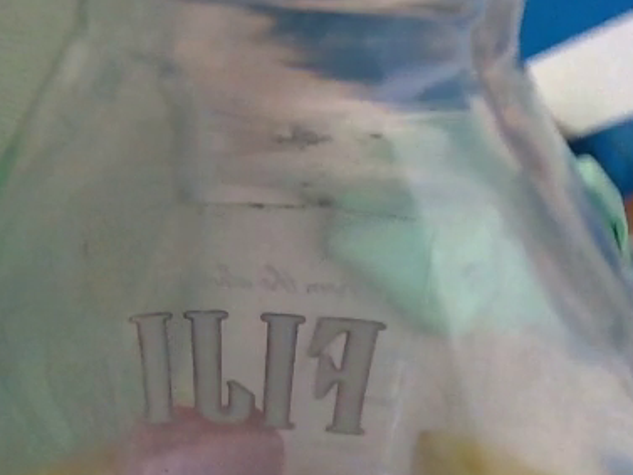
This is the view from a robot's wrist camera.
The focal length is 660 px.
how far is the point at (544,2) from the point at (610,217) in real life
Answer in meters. I'd say 0.230 m.
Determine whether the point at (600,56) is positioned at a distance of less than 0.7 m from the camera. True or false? true
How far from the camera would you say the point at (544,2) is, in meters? I'd say 0.492 m.
